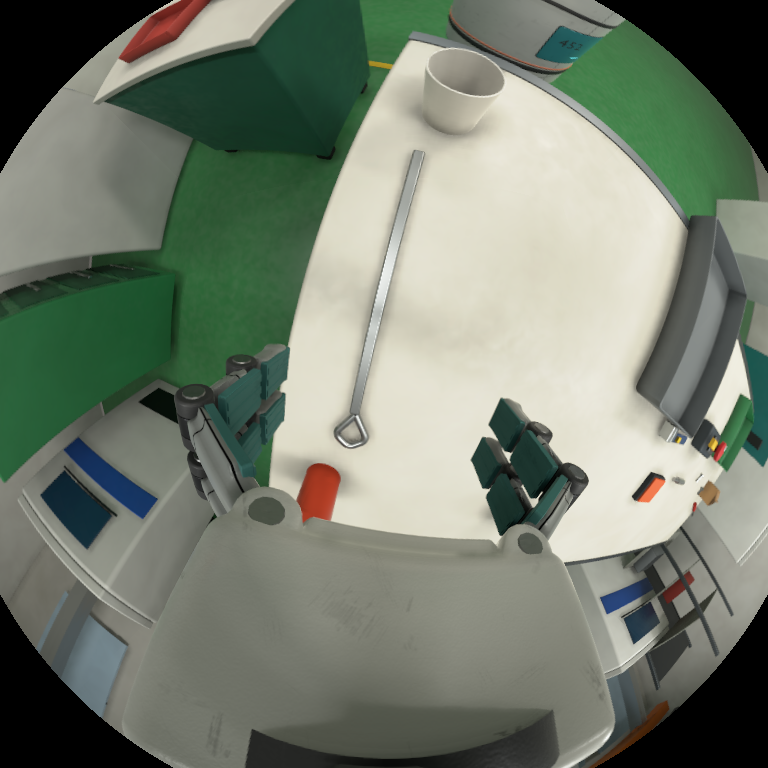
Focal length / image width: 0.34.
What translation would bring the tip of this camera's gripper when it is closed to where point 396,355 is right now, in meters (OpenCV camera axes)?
(0.013, -0.051, 0.191)

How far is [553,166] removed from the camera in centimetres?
21.7

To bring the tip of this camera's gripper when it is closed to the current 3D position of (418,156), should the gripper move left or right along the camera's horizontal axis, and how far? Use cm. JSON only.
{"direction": "right", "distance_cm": 3.7}

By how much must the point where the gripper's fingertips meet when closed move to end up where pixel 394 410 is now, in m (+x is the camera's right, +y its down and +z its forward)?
(0.012, 0.023, 0.224)

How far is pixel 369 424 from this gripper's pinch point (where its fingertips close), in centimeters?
24.0

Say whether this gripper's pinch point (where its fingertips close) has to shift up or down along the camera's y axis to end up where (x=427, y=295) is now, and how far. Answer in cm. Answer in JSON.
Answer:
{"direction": "up", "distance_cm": 12.2}

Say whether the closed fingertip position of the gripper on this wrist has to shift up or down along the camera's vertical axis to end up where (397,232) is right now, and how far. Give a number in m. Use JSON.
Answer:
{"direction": "up", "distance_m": 0.188}

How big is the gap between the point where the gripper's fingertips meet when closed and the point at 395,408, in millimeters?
224

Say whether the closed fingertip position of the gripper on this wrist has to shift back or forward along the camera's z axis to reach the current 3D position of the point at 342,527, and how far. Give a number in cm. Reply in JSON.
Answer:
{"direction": "back", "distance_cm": 9.7}

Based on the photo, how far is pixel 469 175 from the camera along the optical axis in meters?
0.239

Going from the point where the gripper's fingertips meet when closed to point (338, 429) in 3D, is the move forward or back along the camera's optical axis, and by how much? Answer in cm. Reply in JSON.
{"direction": "forward", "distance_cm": 22.6}

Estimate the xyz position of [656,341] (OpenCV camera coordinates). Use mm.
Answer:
(516, -80, 303)

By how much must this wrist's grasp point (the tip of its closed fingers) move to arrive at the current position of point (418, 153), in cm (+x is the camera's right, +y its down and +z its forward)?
(3.7, -28.5, 7.7)

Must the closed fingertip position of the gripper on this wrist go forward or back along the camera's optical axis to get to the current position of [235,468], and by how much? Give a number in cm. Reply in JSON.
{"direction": "back", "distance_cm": 9.2}

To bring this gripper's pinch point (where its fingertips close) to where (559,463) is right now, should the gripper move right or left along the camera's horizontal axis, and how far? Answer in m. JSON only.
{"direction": "right", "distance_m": 0.072}

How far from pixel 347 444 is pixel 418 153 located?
40.7 cm

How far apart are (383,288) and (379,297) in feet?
0.039

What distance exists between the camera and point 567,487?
0.248 ft

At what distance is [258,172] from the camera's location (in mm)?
861
